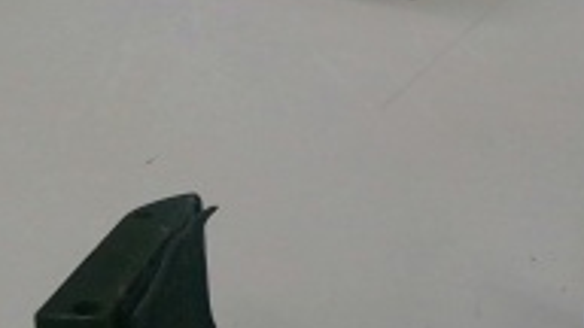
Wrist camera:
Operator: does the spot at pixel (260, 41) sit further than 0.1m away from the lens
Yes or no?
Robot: yes
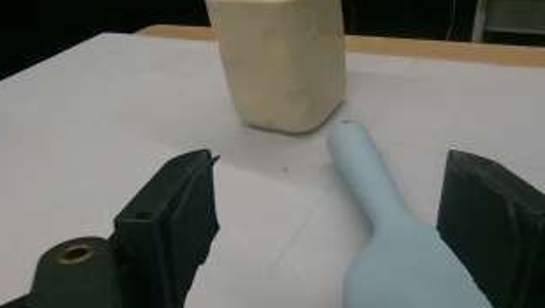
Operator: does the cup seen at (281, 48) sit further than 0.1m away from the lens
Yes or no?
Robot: yes
